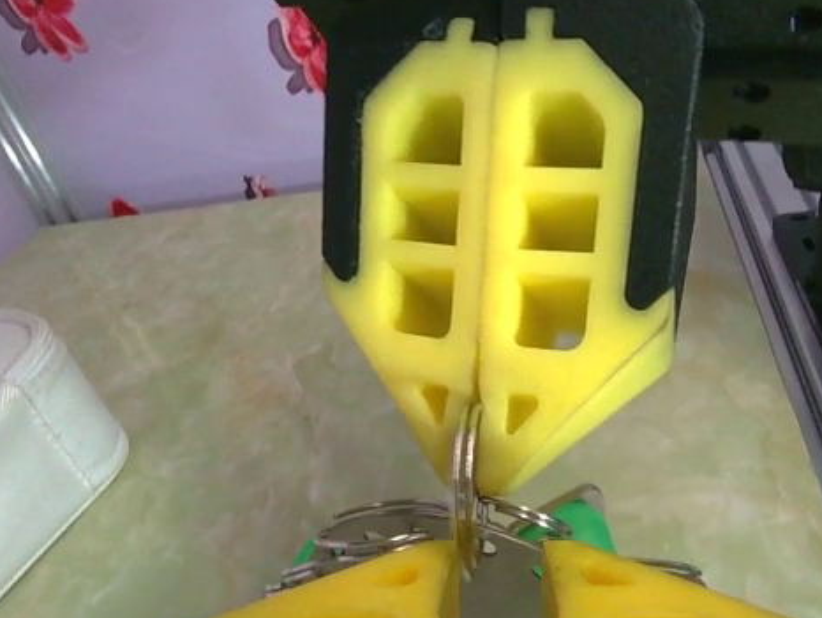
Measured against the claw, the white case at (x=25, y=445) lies left.
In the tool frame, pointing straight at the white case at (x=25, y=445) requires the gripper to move down.
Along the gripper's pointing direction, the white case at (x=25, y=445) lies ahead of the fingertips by 194 mm.
